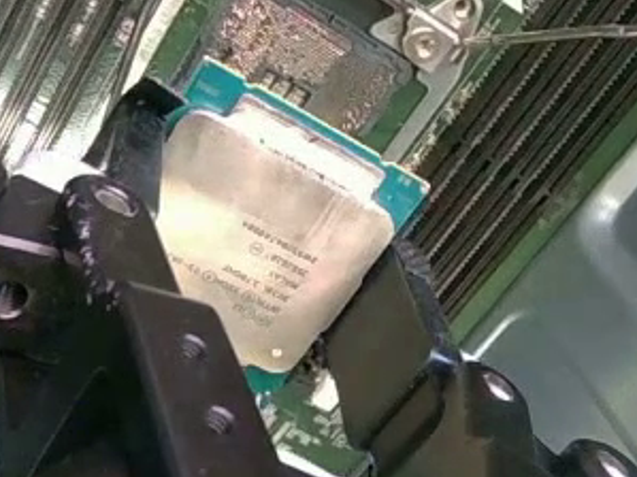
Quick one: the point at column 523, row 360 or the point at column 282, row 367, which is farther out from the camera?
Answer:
the point at column 523, row 360
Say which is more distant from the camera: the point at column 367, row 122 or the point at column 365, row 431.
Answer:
the point at column 367, row 122
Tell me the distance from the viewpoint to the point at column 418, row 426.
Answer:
about 126mm
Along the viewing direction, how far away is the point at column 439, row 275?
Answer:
about 254mm
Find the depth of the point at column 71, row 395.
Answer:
about 92mm
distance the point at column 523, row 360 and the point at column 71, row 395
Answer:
about 175mm
